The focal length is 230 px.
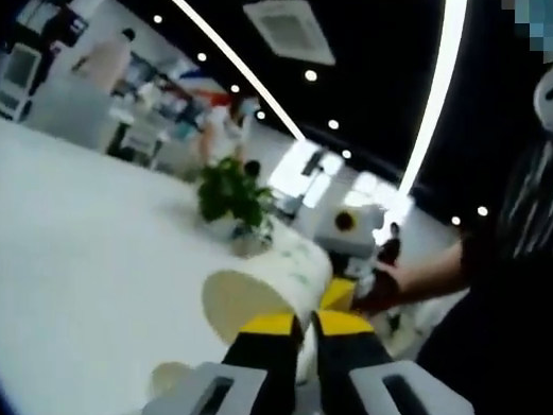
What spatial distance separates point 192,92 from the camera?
16.121ft

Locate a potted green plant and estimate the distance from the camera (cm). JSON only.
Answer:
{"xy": [232, 196], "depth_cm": 79.9}

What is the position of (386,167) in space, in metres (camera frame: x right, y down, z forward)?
(2.546, -0.961, 4.761)

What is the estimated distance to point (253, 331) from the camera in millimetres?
86

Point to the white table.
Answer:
(65, 271)

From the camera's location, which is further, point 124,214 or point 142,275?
point 124,214

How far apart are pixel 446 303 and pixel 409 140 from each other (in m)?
3.419

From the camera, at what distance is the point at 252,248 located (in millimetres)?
877

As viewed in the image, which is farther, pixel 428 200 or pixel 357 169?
pixel 357 169

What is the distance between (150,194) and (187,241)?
0.325 metres

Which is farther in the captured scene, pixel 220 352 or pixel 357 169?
pixel 357 169

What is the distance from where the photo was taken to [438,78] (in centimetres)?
131.4

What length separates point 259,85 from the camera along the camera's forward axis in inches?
164.03

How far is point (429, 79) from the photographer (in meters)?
2.015

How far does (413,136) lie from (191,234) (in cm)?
404.2

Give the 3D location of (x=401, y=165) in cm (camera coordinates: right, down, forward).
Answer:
(283.6, -100.0, 454.3)

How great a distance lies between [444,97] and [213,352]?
2367mm

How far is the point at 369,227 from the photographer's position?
0.251 m

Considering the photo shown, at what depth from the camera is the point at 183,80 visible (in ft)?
14.834
